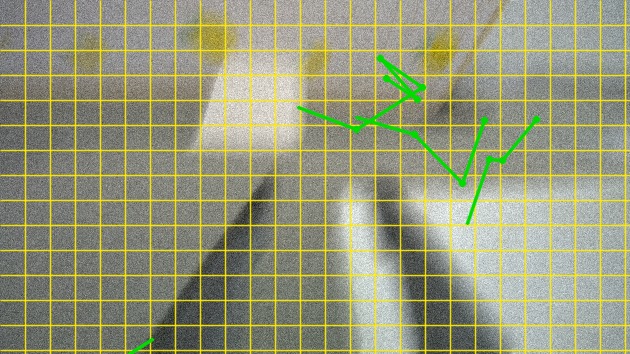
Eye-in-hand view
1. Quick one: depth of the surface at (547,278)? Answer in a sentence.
The depth of the surface at (547,278) is 18.2 centimeters.
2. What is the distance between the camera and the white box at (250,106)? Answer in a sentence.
In camera coordinates, the white box at (250,106) has a depth of 57.8 centimeters.
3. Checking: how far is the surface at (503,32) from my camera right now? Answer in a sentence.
The camera sees the surface at (503,32) at a depth of 78.5 centimeters.
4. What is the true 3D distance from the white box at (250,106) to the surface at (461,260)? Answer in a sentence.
The surface at (461,260) lies at a distance from the white box at (250,106) of about 52.2 centimeters.
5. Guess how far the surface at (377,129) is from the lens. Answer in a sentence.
The range from the camera to the surface at (377,129) is 76.8 centimeters.
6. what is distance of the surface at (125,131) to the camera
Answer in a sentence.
The distance from the camera to the surface at (125,131) is 70.0 centimeters.
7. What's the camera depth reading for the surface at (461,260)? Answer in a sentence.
The estimated depth of the surface at (461,260) from the camera is 18.6 centimeters.
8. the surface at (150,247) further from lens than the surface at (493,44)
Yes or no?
no
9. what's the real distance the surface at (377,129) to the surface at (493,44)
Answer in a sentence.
Going straight from the surface at (377,129) to the surface at (493,44) covers 53.1 centimeters.
